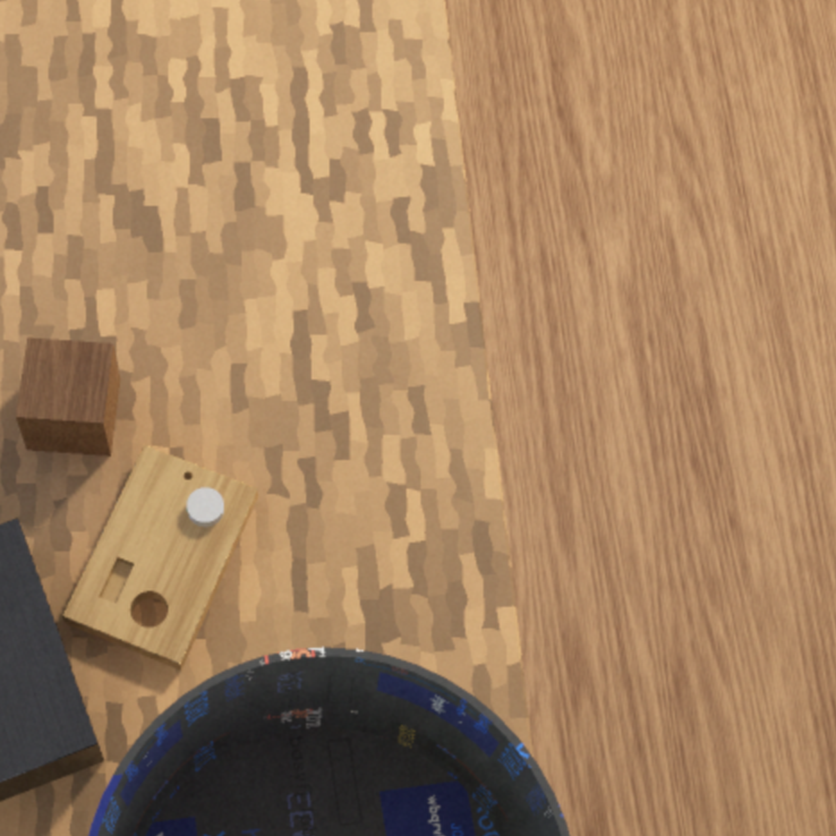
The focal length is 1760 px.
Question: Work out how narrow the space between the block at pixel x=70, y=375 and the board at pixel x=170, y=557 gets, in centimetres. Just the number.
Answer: 2.0

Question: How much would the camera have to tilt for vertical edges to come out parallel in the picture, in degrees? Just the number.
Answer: 66

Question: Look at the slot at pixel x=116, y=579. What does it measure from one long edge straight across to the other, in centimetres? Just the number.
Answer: 1.2

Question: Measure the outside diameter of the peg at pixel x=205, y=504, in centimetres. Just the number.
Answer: 2.3

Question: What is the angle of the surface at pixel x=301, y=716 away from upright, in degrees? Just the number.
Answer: 2

